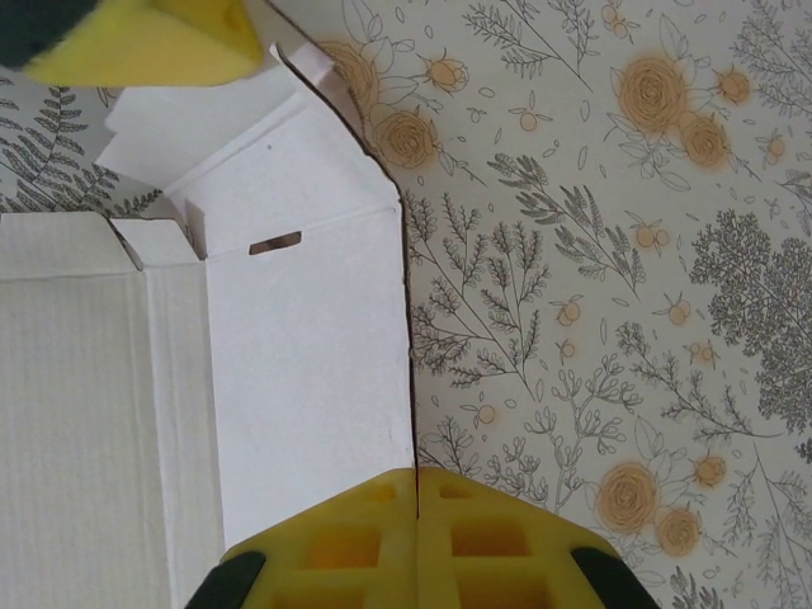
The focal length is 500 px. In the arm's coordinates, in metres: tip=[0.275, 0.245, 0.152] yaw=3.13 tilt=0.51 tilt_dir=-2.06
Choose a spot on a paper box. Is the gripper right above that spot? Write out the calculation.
Paper box: pixel (190, 400)
Spot straight below the gripper: (379, 445)
Gap right in the image ~ -0.062 m
Gap up in the image ~ -0.001 m
Image right, in the arm's axes = (cos(yaw), sin(yaw)) = (cos(3.13), sin(3.13)) = (-1.000, 0.012)
Image up, in the arm's axes = (-sin(yaw), cos(yaw)) = (-0.012, -1.000)
Move = gap right * image right + gap up * image up = -0.062 * (-1.000, 0.012) + (-0.001) * (-0.012, -1.000) = (0.062, 0.000) m
New position = tip + move = (0.275, 0.245) + (0.062, 0.000) = (0.337, 0.245) m
Length of the move = sqrt(0.062**2 + 0.000**2) = 0.062 m
Lined up (within 0.02 m)? 0.062 >= 0.02, so no
